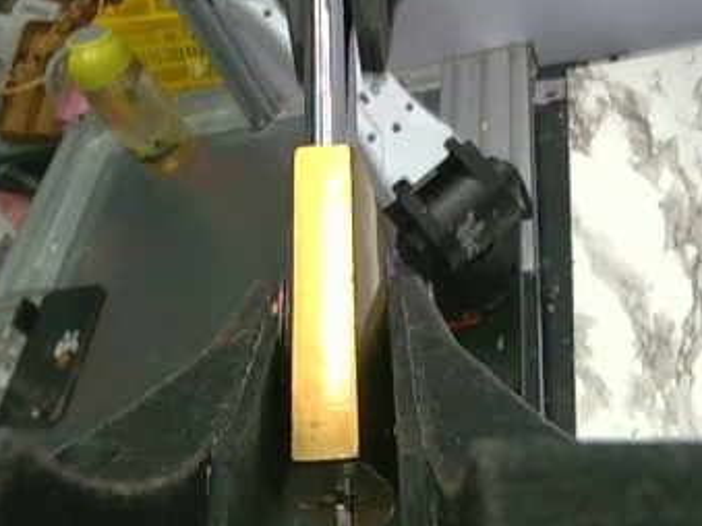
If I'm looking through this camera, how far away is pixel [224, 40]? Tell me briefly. The distance from the camera to pixel [224, 40] is 80.1 centimetres.
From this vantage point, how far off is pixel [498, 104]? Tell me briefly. Along the camera's viewing axis, pixel [498, 104] is 77.1 centimetres out.
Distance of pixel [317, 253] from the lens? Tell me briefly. The z-distance from the camera to pixel [317, 253] is 11.4 centimetres.
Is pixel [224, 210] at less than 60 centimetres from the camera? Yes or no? no
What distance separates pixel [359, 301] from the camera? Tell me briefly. Pixel [359, 301] sits 11.1 centimetres from the camera.
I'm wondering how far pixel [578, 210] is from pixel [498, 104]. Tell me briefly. From pixel [498, 104] to pixel [578, 210] it is 15.8 centimetres.
